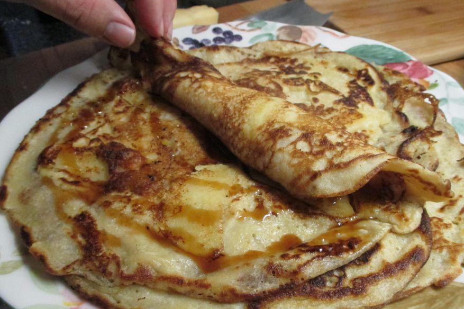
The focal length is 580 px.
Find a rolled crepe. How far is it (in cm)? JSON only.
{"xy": [275, 132], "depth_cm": 29.2}
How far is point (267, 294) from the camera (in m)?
0.262
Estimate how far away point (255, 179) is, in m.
0.296
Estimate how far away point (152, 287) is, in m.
0.266
